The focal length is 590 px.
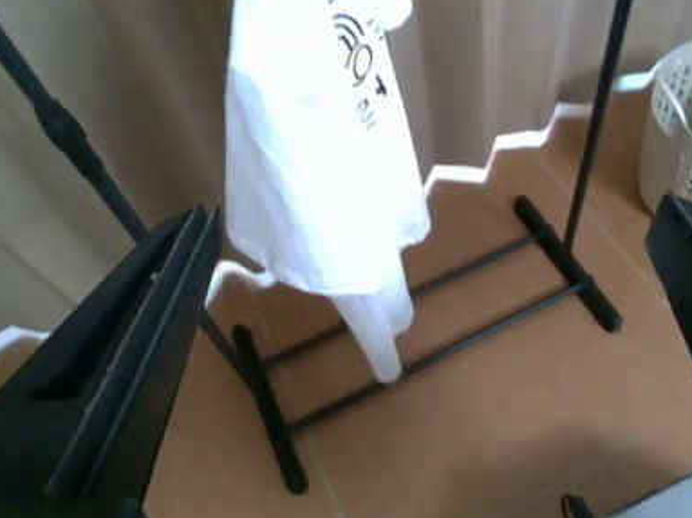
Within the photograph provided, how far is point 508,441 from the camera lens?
116.2 centimetres

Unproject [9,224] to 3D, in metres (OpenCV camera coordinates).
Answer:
(-0.634, -0.066, 1.166)

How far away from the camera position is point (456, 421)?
1.203m

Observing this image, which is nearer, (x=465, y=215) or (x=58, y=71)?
(x=58, y=71)

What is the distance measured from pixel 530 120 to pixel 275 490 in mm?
1070

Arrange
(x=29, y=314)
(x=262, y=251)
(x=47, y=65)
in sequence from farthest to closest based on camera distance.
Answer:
1. (x=29, y=314)
2. (x=47, y=65)
3. (x=262, y=251)

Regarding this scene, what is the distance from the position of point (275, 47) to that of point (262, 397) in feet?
3.049

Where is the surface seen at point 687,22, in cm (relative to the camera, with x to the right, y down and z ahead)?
(89.1, -61.9, 146.7)

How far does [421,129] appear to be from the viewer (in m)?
1.401

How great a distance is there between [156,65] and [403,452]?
84.5 centimetres

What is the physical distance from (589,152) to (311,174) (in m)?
0.712

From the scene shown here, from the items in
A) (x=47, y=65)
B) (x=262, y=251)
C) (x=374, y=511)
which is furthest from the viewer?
(x=374, y=511)

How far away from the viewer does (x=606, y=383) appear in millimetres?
1186

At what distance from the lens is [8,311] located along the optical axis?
4.428 feet

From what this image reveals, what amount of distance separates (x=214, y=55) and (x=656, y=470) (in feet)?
3.618

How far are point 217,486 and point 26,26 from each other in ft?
2.909

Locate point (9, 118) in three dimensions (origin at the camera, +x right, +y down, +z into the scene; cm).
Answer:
(-54.5, -23.1, 99.8)

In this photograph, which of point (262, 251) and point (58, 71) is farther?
point (58, 71)

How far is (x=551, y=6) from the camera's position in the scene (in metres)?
1.228

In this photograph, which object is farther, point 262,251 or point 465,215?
point 465,215

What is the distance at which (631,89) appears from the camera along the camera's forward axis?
160.5cm

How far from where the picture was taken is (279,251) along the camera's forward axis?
1.836ft

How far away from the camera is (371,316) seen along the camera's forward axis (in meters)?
0.827
